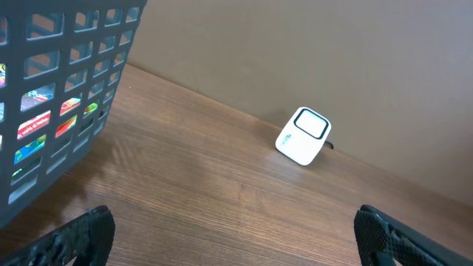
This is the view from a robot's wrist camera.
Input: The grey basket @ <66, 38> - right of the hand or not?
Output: no
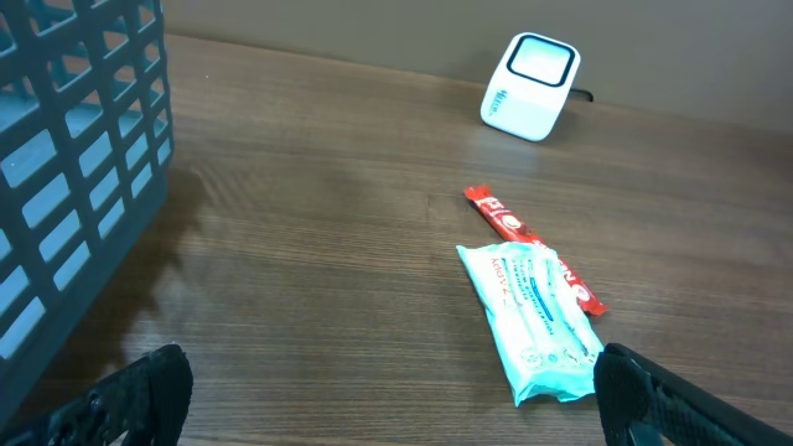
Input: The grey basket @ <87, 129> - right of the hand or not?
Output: no
